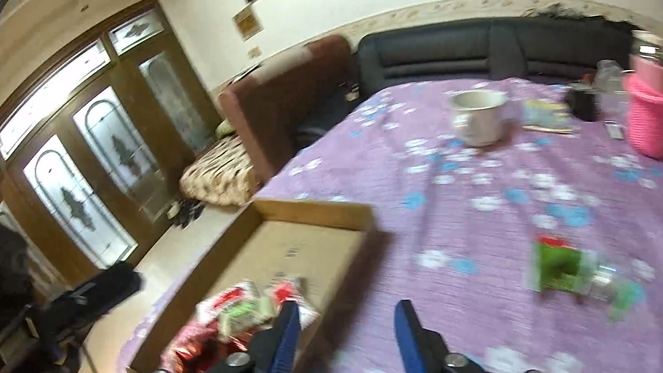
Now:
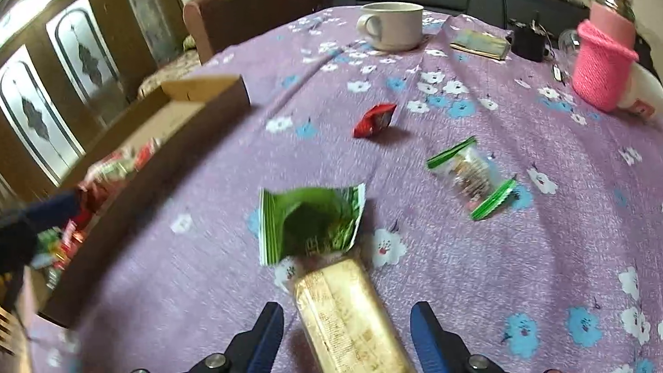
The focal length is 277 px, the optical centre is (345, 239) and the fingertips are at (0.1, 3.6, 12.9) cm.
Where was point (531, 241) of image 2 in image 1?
[646, 326]
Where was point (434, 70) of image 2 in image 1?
[538, 171]
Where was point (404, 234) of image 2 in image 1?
[578, 352]
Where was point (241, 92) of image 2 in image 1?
[372, 219]
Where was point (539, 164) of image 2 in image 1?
[640, 253]
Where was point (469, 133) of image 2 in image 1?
[593, 243]
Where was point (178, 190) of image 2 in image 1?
[349, 342]
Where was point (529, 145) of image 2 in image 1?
[630, 236]
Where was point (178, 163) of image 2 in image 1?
[334, 312]
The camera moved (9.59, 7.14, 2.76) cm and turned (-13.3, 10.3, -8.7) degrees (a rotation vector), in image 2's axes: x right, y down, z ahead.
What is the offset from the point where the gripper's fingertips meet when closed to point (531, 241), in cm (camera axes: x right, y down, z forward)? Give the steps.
Same point in image 1: (646, 326)
Lens distortion: too large to triangulate
Depth ~ 13.6 cm
Right of the camera ~ 11.0 cm
Down from the camera ~ 0.2 cm
From the fingertips = (right, down, depth) - fingertips = (11.0, 0.2, 13.6) - (0.1, 3.6, 12.9) = (10.9, -3.4, 0.7) cm
Between the fingers? no
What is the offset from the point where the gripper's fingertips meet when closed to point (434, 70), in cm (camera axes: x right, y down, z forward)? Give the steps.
Same point in image 1: (538, 171)
Lens distortion: too large to triangulate
Depth ~ 24.3 cm
Right of the camera ~ 9.4 cm
Down from the camera ~ -17.9 cm
From the fingertips = (right, down, depth) - fingertips = (9.4, -17.9, 24.3) - (0.1, 3.6, 12.9) = (9.3, -21.5, 11.4) cm
Between the fingers? no
